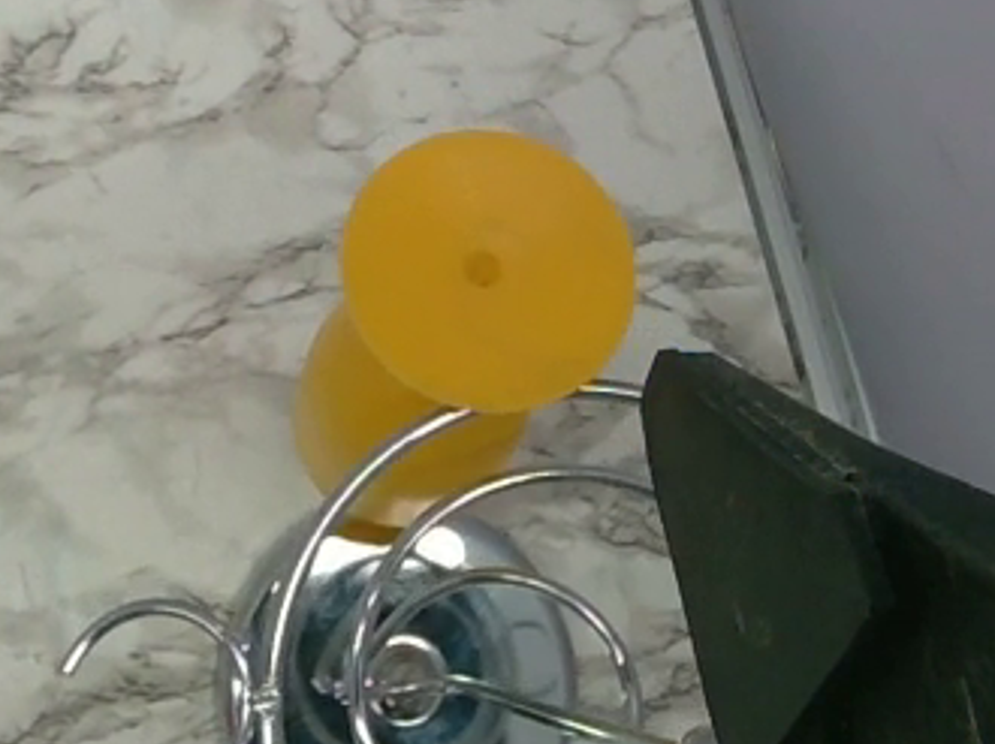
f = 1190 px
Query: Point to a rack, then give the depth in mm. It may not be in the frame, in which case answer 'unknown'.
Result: <420, 691>, 464 mm
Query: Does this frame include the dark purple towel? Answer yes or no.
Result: No
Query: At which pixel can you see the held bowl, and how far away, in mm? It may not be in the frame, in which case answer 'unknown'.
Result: unknown
